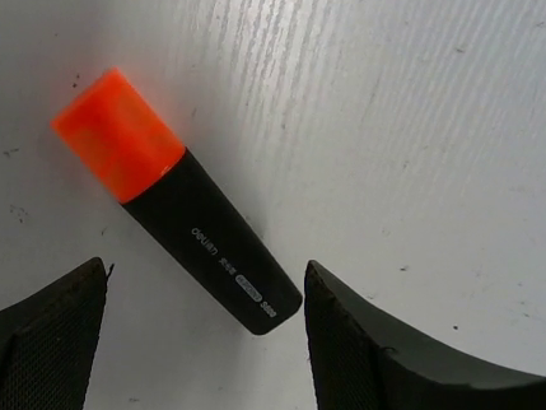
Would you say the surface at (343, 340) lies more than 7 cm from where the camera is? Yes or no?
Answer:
yes
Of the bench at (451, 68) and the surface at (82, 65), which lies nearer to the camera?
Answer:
The surface at (82, 65) is closer.
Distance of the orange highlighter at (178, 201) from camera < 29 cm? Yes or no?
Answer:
yes
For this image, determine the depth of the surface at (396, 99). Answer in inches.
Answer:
6.8 in from the camera.
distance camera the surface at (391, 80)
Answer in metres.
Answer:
Somewhere near 0.169 m.
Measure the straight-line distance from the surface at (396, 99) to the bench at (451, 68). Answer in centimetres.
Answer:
My estimate is 2.1 cm.
